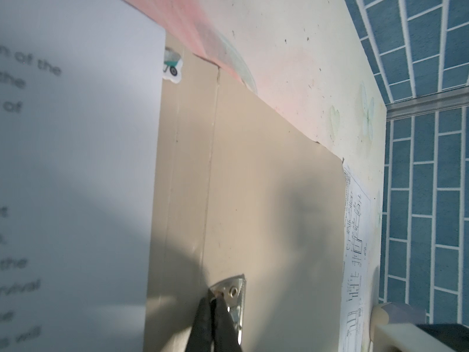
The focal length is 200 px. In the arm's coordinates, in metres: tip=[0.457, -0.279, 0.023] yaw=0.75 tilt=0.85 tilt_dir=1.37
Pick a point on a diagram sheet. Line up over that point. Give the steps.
Diagram sheet: at (358, 204)
Spot straight below the gripper: (201, 300)
Gap right in the image: about 0.329 m
Gap up in the image: about 0.027 m
Image right, in the arm's axes = (cos(yaw), sin(yaw)) = (cos(0.75), sin(0.75)) = (0.732, 0.682)
Image up, in the arm's axes = (-sin(yaw), cos(yaw)) = (-0.682, 0.732)
Move = gap right * image right + gap up * image up = 0.329 * (0.732, 0.682) + 0.027 * (-0.682, 0.732) = (0.222, 0.244) m
Goal = tip + move = (0.457, -0.279) + (0.222, 0.244) = (0.679, -0.035) m
Distance to move = sqrt(0.222^2 + 0.244^2) = 0.330 m
Lined up already (within 0.02 m)? 0.330 >= 0.02, so no
